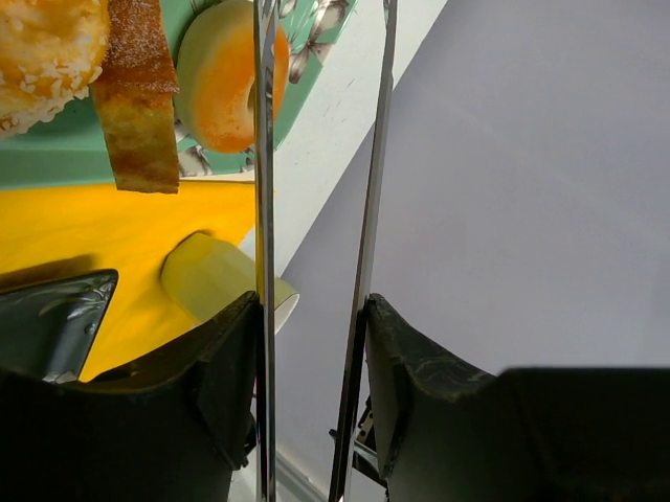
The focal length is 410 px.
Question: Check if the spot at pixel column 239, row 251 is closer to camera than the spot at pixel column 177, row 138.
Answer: no

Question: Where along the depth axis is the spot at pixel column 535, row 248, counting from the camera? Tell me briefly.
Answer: 643 millimetres, roughly.

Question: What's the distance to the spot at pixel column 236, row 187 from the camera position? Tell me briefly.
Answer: Somewhere near 384 millimetres.

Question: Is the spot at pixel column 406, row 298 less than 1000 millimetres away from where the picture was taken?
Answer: yes

